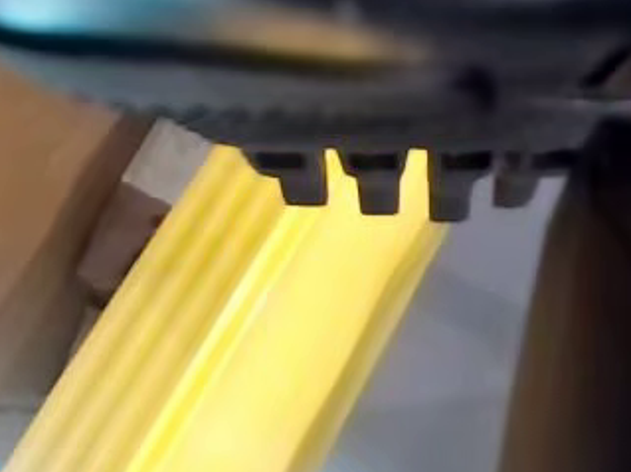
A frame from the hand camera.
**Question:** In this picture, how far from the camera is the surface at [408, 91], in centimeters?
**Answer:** about 5.4 cm

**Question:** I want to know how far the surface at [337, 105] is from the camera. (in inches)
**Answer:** about 2.4 in

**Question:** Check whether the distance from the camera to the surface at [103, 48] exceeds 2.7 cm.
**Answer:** yes

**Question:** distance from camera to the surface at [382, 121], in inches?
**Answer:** about 2.7 in

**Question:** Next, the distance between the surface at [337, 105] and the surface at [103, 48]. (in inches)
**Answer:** about 0.8 in

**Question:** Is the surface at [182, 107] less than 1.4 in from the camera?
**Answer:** no

